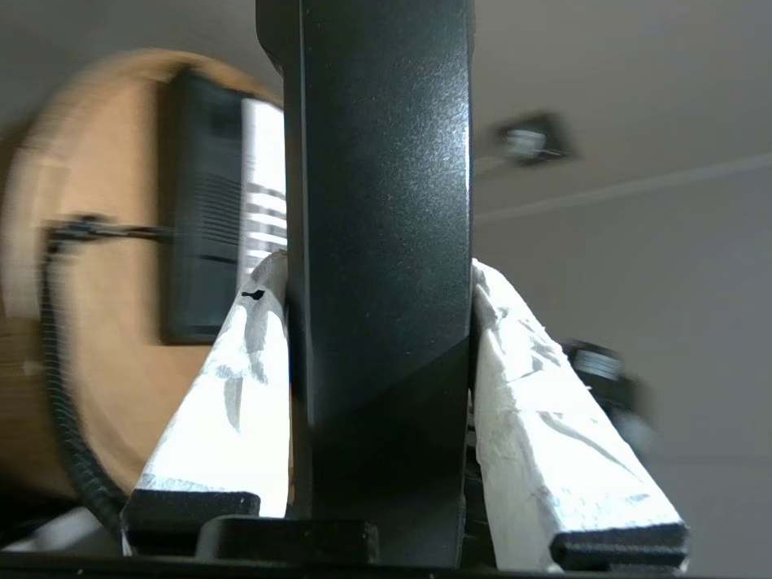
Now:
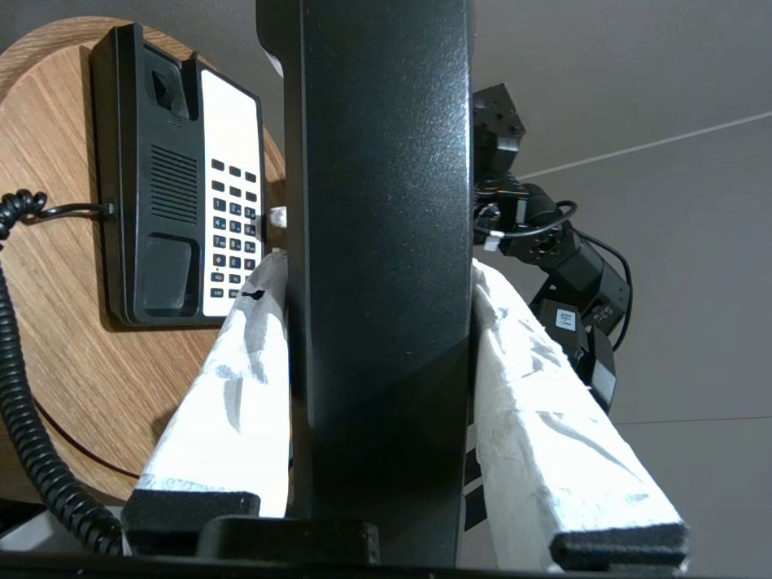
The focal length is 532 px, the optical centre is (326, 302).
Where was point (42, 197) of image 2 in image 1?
[108, 220]
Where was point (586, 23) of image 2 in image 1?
[643, 53]
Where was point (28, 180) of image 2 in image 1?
[95, 204]
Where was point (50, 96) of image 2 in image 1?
[120, 127]
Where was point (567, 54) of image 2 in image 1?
[623, 82]
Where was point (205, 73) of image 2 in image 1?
[253, 102]
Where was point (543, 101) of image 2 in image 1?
[596, 128]
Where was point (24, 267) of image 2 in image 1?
[86, 283]
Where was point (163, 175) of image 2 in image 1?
[217, 201]
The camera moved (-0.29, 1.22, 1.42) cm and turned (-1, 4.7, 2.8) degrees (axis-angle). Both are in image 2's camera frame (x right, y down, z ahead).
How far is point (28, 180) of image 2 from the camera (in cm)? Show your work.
In image 1: (95, 204)
Lens distortion: small
With the camera's turn undone = (95, 204) rotated by (1, -4.7, -2.8) degrees = (35, 203)
Disparity in y = 203 - 180 = 23 px
Pixels from centre = 203 - 302 = -99 px
Depth = (focal length * move down - pixels from centre * move ahead) / disparity = (532 * 1.22 - (-99) * 1.42) / 23 = (649.04 - (-140.58)) / 23 = 789.62 / 23 = 34.3 cm
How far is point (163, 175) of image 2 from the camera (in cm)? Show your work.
In image 1: (217, 201)
Lens distortion: small
With the camera's turn undone = (217, 201) rotated by (1, -4.7, -2.8) degrees = (165, 196)
Disparity in y = 196 - 175 = 21 px
Pixels from centre = 196 - 302 = -106 px
Depth = (focal length * move down - pixels from centre * move ahead) / disparity = (532 * 1.22 - (-106) * 1.42) / 21 = (649.04 - (-150.52)) / 21 = 799.56 / 21 = 38.1 cm
